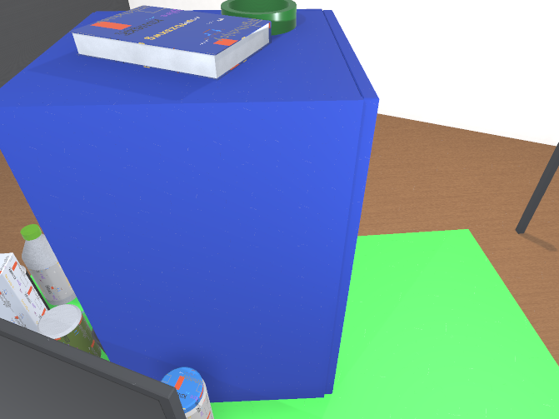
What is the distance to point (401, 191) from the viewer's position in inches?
101.77

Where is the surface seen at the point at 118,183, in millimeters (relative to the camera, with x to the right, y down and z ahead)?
(-152, -24, 383)

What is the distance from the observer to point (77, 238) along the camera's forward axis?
42.6cm

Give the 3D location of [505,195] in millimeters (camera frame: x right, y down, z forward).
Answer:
(1435, -90, 2544)

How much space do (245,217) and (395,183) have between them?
237.8cm

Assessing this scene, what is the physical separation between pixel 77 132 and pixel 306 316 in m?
0.34

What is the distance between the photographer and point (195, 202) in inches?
15.74

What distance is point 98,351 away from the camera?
2.377ft

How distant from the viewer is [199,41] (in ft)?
1.26

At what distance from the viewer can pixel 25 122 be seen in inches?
13.35

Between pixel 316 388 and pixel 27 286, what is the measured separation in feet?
1.67

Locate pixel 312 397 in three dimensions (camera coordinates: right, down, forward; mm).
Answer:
(56, 314, 674)

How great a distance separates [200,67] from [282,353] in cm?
40.7

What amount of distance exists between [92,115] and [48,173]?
0.265ft

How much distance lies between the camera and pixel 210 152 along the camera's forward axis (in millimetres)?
364

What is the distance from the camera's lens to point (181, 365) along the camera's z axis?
1.945 ft

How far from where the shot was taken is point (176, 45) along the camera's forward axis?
0.38 m
